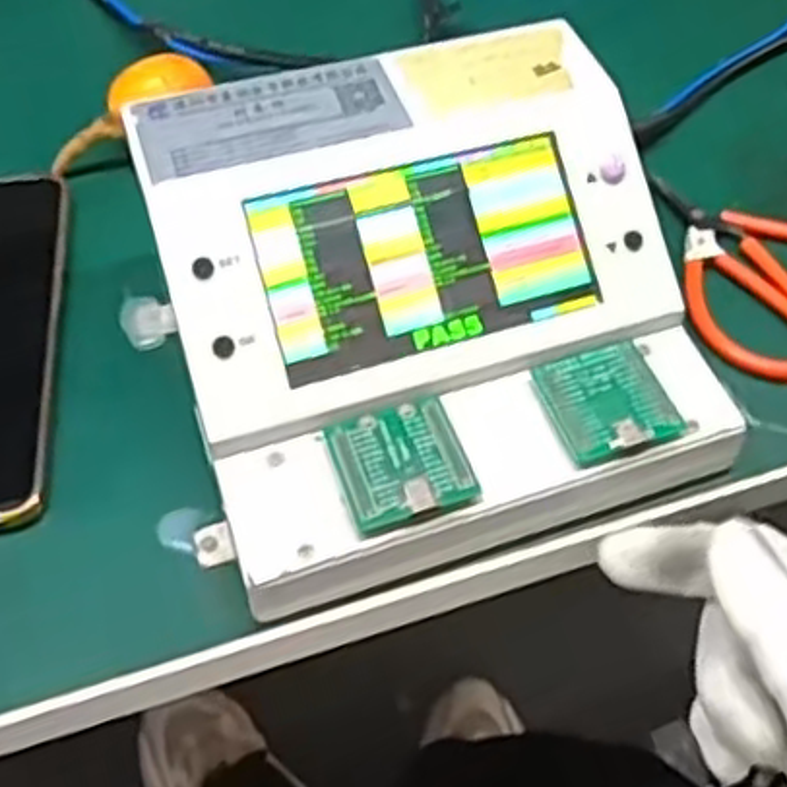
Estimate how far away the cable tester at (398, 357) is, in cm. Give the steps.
Edge pixels: (354, 58), (506, 545)
Physical span ≈ 17.5 cm
Span in pixels = sqrt((506 - 354)^2 + (545 - 58)^2) = 510 px
Focal length ≈ 1110 px
Depth = focal length * physical span / span in pixels = 1110 * 17.5 / 510 = 38.1 cm
